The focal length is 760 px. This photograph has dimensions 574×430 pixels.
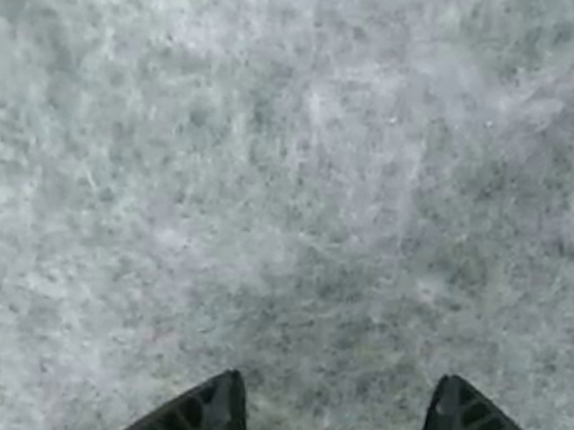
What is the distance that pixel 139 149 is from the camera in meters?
0.14

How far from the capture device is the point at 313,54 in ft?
0.47

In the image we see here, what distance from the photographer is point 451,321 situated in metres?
0.15

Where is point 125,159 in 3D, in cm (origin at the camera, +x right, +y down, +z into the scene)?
(-2.9, -1.0, 13.9)

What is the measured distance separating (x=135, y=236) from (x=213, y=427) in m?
0.04

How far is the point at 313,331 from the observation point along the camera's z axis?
0.14 meters

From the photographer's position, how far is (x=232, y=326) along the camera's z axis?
140 mm

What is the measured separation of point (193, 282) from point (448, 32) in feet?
0.22

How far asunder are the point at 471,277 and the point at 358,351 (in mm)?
26

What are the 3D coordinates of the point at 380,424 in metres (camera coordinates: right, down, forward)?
(0.018, 0.040, 0.144)

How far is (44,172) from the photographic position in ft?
0.45

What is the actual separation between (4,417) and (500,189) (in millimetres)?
101

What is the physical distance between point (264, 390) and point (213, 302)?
0.02m

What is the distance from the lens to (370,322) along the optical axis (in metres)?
0.14

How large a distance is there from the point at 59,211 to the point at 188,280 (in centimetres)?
2.6

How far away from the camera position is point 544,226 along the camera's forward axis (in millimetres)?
148

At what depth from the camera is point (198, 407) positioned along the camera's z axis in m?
0.12

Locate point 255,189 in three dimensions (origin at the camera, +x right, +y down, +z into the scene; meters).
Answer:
(-0.006, -0.005, 0.141)
